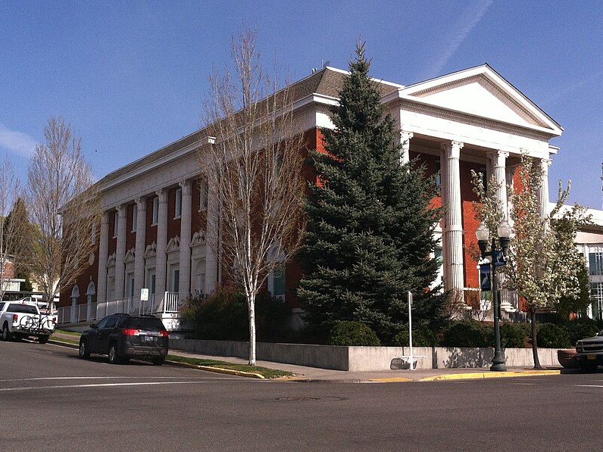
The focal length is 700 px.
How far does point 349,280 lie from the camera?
25547 millimetres

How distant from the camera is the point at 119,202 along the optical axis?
50.2 meters

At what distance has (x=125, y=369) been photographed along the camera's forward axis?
2177cm

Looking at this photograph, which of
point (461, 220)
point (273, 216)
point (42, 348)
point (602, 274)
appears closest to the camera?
point (273, 216)

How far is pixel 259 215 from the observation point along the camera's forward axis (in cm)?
2516

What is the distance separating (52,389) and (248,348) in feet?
38.8

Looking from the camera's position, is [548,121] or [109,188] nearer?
[548,121]

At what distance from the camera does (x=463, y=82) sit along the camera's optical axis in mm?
35531

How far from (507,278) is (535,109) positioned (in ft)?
46.3

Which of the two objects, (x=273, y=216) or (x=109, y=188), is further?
(x=109, y=188)

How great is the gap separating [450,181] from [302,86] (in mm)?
9205

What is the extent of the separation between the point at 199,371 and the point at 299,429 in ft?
47.8

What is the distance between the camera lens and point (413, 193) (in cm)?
2687

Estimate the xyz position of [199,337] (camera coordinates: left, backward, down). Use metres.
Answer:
(4.78, -32.84, 5.22)

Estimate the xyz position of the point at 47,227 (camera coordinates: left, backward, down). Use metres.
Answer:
(14.12, -38.91, 0.08)

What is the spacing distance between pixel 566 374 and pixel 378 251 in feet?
24.5

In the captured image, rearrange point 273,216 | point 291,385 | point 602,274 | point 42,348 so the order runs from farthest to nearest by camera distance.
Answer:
1. point 602,274
2. point 42,348
3. point 273,216
4. point 291,385

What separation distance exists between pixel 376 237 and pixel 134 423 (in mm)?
16663

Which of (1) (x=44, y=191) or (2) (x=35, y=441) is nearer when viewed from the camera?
(2) (x=35, y=441)

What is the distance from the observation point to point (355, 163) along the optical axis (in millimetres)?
26531

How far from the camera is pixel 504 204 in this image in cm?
3353

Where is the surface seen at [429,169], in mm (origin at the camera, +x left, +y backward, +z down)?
(-6847, -37562, -3007)

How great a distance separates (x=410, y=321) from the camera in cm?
2314
